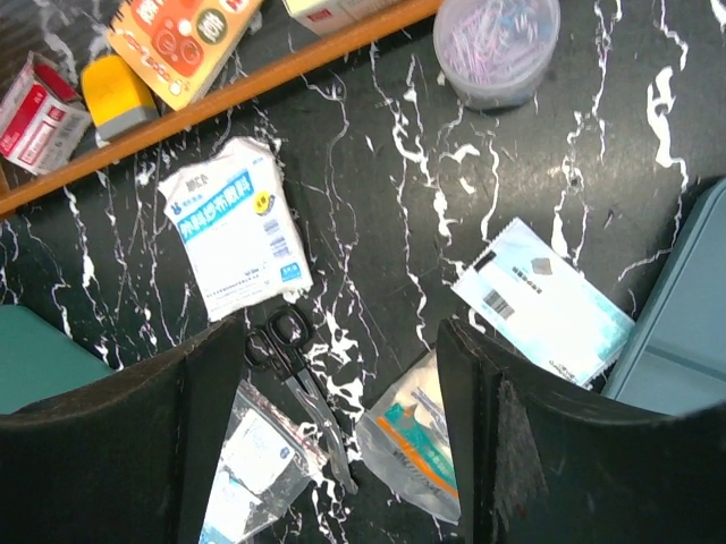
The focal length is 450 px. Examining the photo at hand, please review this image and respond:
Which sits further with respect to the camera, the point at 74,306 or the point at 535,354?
the point at 74,306

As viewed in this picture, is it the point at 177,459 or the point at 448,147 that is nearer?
the point at 177,459

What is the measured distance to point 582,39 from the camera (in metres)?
0.251

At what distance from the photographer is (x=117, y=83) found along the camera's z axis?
312mm

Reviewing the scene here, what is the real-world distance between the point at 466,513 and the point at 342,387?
0.217 metres

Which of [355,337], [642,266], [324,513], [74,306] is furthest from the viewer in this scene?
[74,306]

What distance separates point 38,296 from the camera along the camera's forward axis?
0.396m

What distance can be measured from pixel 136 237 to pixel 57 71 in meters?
0.145

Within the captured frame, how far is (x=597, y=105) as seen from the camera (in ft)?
0.830

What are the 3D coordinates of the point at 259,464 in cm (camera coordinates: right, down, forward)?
(-8.0, 14.4, 34.0)

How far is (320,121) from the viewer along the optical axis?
0.987ft

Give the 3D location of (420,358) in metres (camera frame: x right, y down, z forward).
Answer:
(0.038, 0.056, 0.303)

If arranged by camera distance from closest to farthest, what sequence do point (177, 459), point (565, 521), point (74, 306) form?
point (565, 521) → point (177, 459) → point (74, 306)

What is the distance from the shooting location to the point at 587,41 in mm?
250

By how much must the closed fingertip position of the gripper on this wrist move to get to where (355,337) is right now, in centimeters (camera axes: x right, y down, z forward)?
(0.2, 2.6, 16.5)

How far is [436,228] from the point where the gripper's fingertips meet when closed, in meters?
0.157

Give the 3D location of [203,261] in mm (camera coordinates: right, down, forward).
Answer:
(-116, -11, 323)

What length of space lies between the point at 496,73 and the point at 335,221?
13.7 cm

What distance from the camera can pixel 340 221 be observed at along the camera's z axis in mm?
306

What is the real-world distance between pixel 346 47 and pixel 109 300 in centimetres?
28.0

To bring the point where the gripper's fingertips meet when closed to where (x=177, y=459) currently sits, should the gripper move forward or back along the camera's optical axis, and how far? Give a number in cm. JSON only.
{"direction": "back", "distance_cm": 5.7}

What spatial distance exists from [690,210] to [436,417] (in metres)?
0.191

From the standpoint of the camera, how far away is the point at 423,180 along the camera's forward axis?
28.7 centimetres

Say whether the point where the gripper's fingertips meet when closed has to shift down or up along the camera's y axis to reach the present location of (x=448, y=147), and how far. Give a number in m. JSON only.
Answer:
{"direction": "up", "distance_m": 0.097}

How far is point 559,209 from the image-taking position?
26.6 centimetres

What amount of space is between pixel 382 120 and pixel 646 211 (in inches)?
6.54

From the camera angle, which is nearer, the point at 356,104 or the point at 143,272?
the point at 356,104
